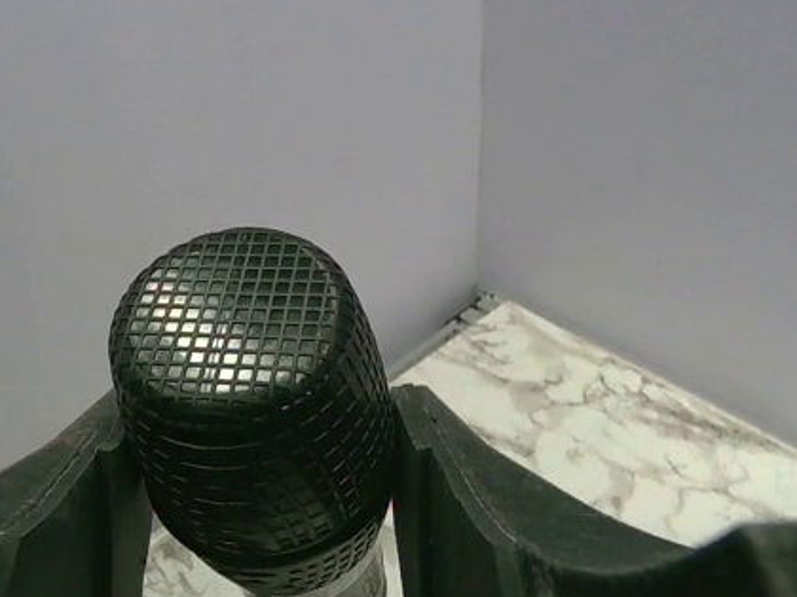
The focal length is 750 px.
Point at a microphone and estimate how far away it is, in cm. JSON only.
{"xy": [249, 376], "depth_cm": 9.6}
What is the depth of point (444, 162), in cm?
78.6
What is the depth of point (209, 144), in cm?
58.3
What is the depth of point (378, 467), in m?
0.12
